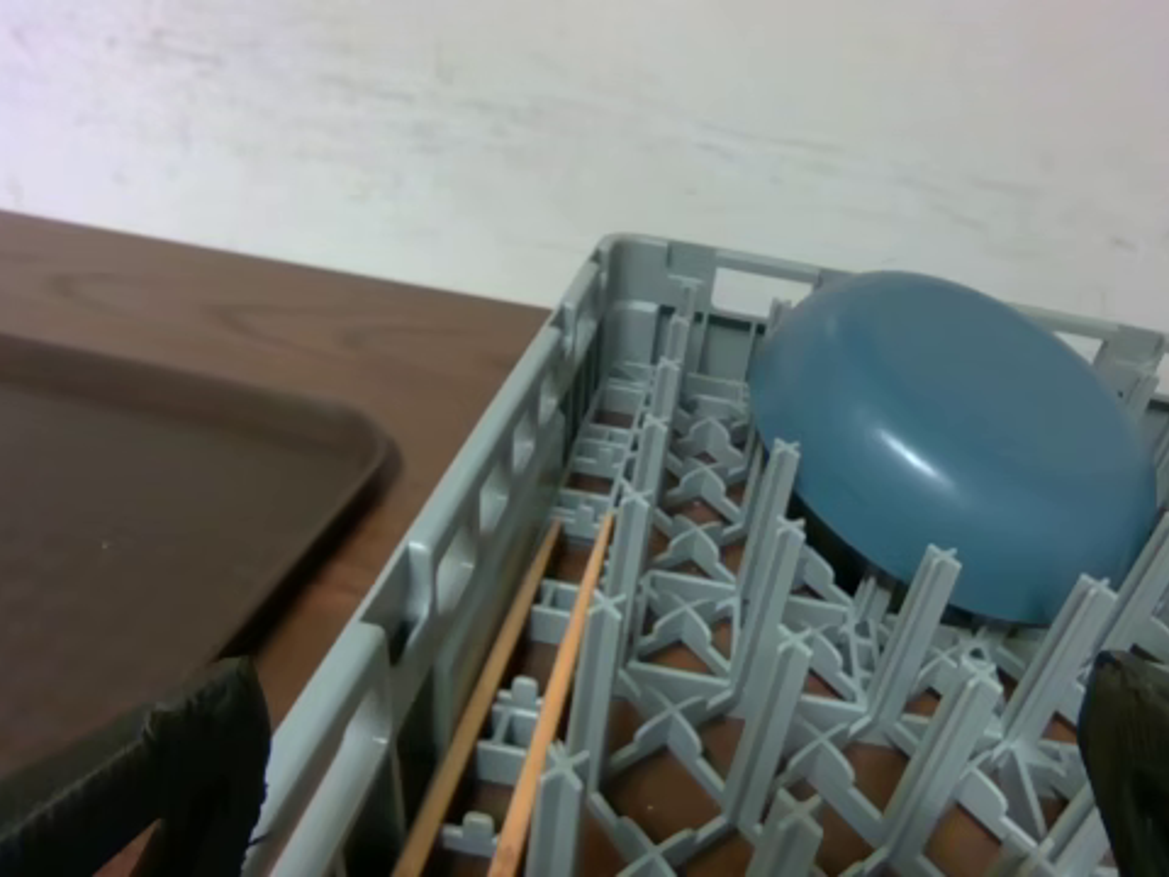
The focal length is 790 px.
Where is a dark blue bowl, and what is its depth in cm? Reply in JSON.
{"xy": [975, 454], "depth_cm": 30.9}
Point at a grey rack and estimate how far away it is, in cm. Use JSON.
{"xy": [619, 405], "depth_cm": 49.2}
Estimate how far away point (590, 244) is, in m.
0.59
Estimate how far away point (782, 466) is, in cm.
31.1
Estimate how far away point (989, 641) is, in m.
0.34
